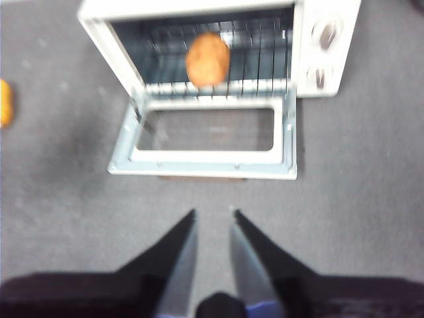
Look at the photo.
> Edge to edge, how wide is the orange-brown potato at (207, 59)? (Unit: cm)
6.9 centimeters
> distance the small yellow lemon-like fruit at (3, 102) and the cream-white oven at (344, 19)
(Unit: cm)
64.4 centimeters
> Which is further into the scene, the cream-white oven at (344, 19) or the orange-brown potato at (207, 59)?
the orange-brown potato
